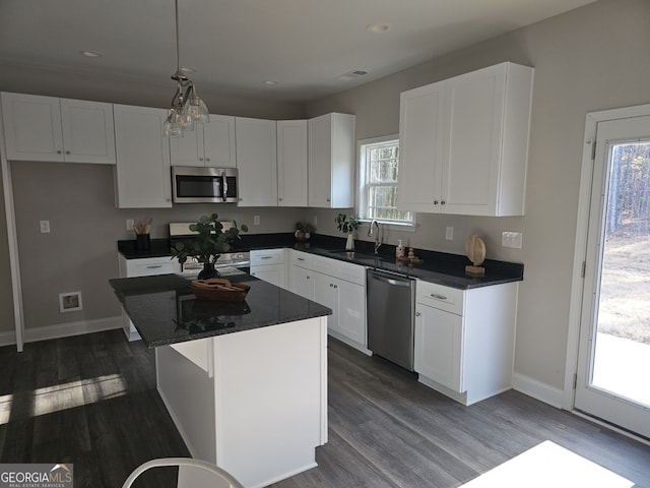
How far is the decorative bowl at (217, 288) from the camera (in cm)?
228.9
